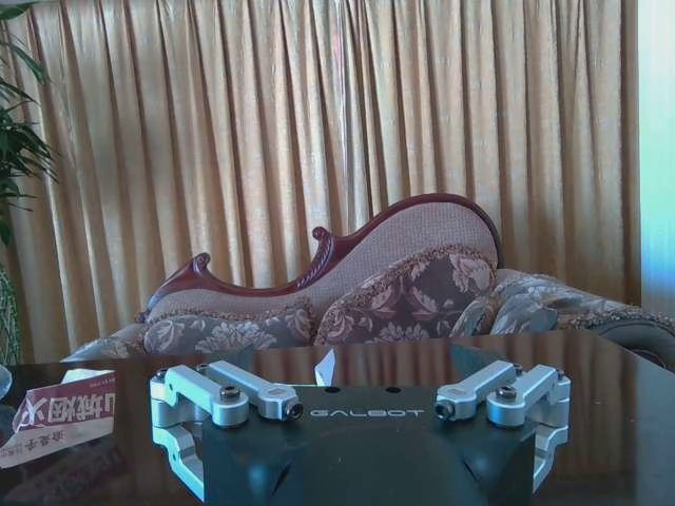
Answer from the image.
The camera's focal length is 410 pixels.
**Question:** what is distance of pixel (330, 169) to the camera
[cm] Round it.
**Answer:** 236 centimetres

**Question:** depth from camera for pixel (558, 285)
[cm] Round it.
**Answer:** 140 centimetres

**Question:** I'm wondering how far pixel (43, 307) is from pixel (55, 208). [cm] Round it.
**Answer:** 61 centimetres

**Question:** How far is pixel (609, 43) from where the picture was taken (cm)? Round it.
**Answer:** 226 centimetres

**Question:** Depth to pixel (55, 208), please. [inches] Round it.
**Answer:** 96 inches

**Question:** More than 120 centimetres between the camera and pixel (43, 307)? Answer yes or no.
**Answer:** yes

